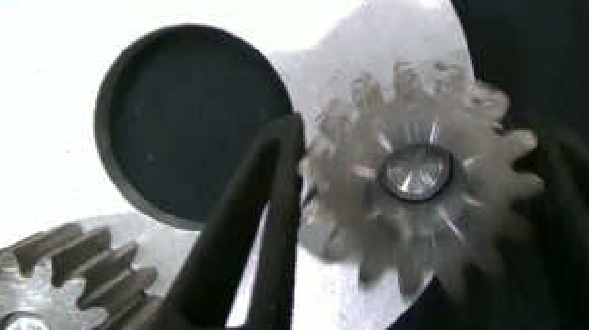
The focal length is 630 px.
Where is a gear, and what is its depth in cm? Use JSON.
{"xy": [416, 183], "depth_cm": 10.6}
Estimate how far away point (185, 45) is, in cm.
15.8
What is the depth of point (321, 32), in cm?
14.9
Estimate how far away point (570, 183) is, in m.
0.098
